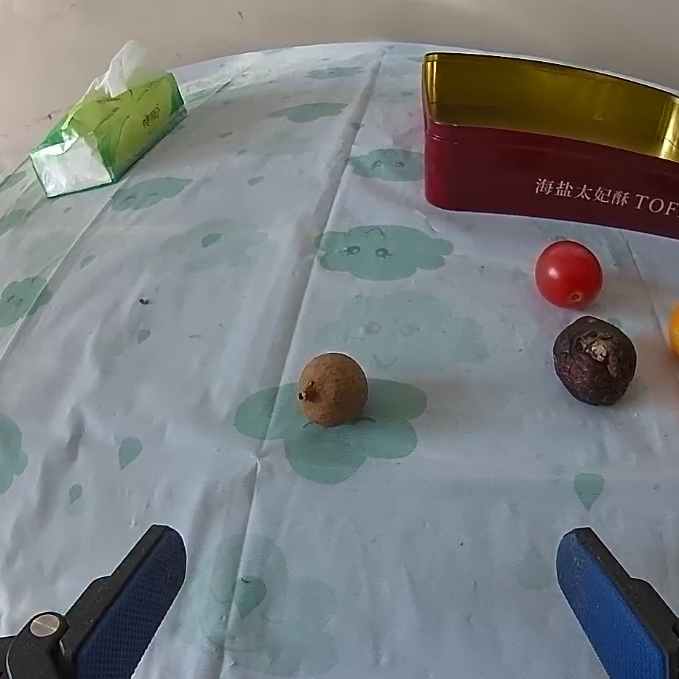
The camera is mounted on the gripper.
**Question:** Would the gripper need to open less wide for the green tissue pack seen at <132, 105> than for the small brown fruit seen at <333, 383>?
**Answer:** no

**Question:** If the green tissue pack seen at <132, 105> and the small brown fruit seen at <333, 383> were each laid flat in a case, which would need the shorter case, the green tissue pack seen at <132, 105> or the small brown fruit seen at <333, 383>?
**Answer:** the small brown fruit

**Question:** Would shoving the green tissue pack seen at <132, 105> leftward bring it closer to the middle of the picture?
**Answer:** no

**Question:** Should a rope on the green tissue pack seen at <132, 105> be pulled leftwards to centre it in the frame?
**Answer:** no

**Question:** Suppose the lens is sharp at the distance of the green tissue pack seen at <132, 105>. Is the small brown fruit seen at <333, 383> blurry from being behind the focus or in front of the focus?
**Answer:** in front of the focus

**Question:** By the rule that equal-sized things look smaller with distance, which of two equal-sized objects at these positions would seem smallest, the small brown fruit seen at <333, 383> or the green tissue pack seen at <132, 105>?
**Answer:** the green tissue pack

